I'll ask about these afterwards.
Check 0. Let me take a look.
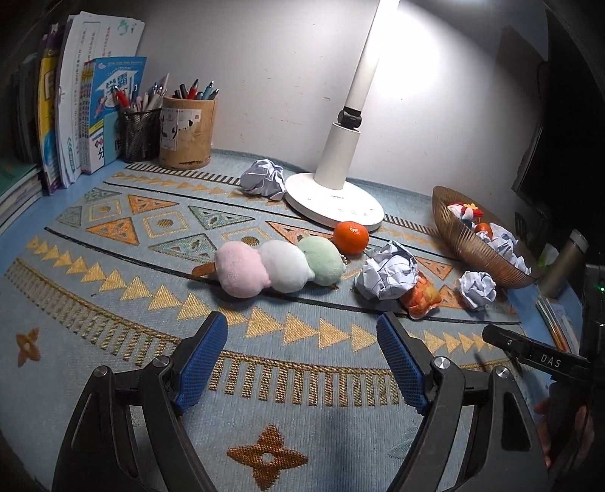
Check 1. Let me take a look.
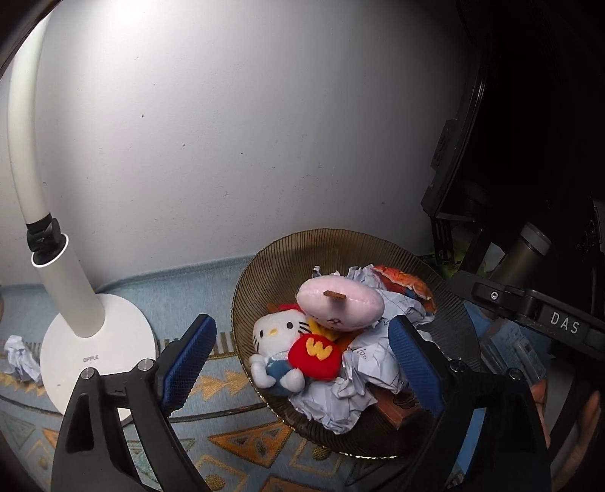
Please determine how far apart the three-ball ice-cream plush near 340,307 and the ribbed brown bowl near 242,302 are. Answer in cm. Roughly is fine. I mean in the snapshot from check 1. 10 centimetres
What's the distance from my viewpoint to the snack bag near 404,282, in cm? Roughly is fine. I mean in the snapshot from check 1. 22 centimetres
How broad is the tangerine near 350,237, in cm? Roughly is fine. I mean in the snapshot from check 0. 4 centimetres
